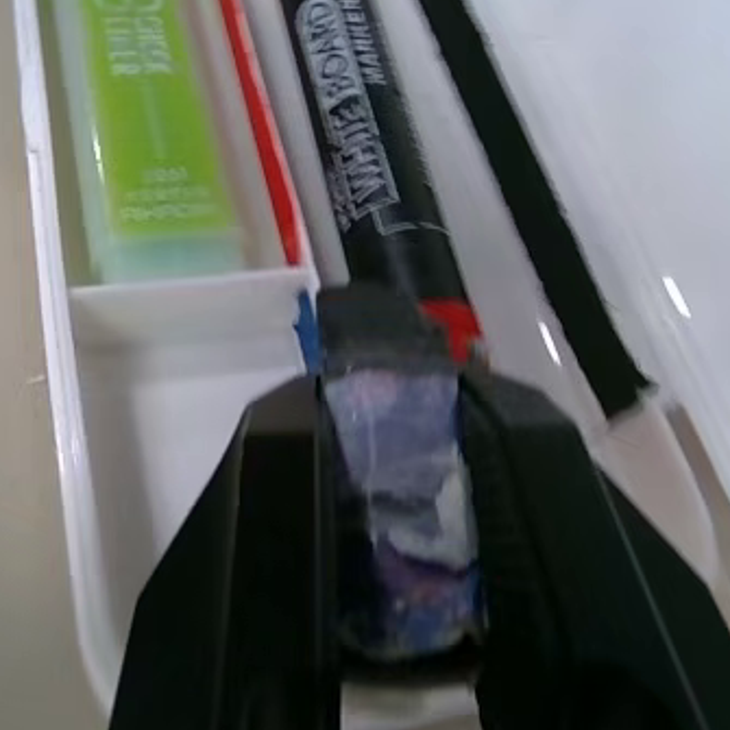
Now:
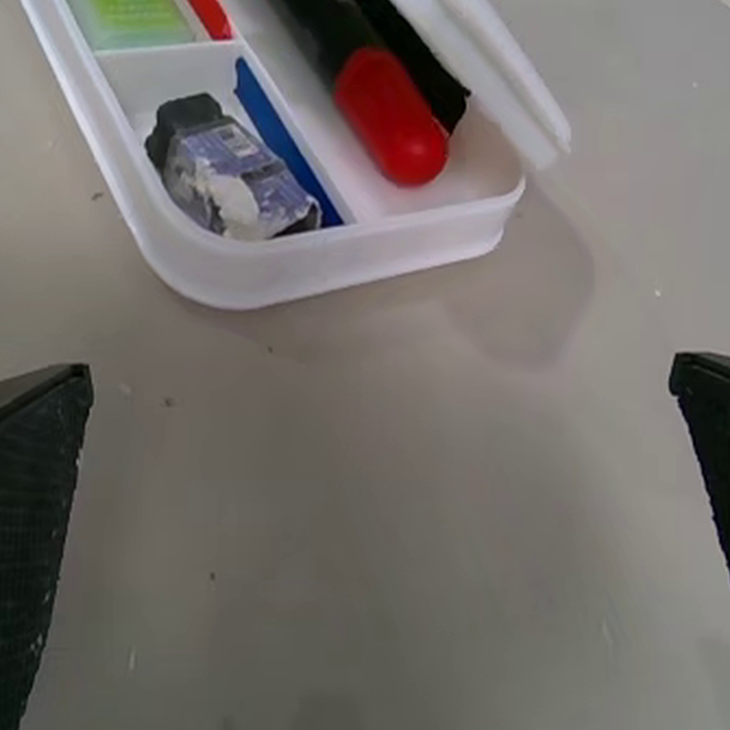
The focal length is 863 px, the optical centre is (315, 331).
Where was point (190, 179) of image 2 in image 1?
moved
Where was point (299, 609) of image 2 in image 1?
out of view
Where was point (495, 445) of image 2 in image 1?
out of view
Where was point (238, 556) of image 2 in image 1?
out of view
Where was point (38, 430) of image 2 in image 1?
on the gripper
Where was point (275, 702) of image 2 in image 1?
out of view
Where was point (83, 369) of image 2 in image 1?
on the gripper
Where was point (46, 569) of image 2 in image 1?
on the gripper
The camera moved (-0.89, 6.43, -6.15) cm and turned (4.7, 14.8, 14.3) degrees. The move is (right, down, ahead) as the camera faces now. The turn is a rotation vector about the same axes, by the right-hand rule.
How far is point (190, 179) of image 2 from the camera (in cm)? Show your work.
Match in image 1: it moved, so can't triangulate
Estimated depth: about 17.3 cm
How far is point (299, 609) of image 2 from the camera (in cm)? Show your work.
Match in image 1: out of view, so can't triangulate
Estimated depth: about 13.6 cm
